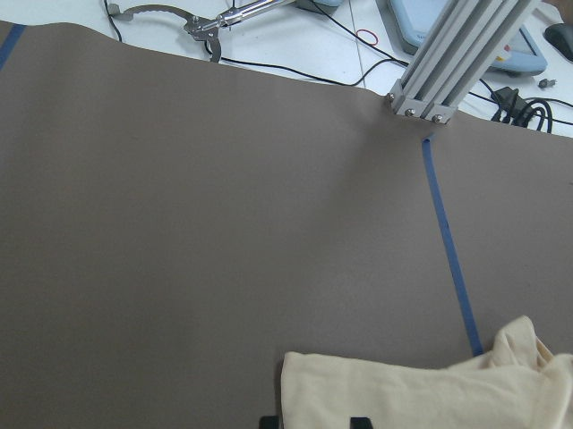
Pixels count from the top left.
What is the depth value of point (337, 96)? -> About 43.9 cm.
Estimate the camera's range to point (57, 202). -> 29.4 cm, roughly.
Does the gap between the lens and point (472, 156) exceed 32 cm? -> Yes.
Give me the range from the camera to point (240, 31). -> 63.1 cm.
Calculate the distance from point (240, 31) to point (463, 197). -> About 42.2 cm apart.
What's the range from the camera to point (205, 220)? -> It's 31.8 cm away.
